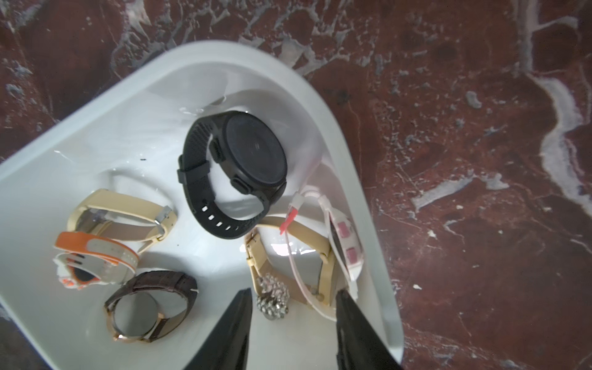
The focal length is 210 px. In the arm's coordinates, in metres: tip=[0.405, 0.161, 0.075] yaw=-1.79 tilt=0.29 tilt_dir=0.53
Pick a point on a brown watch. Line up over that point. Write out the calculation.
Brown watch: at (146, 325)
Going straight down, the gripper lands at: (308, 234)
Error right in the picture ≈ -0.142 m
Error up in the picture ≈ -0.093 m
Picture right, in the arm's axes = (cos(yaw), sin(yaw)) = (cos(-1.79), sin(-1.79)) = (-0.217, -0.976)
Picture up, in the arm's axes = (-sin(yaw), cos(yaw)) = (0.976, -0.217)
Move = error right × picture right + error up × picture up = -0.142 × (-0.217, -0.976) + (-0.093) × (0.976, -0.217) = (-0.060, 0.159) m
Goal = tip + move = (0.405, 0.161) + (-0.060, 0.159) = (0.345, 0.320) m
Length of the move = √((-0.060)² + 0.159²) = 0.170 m
Lined up before moving (within 0.02 m)? 0.170 ≥ 0.02, so no
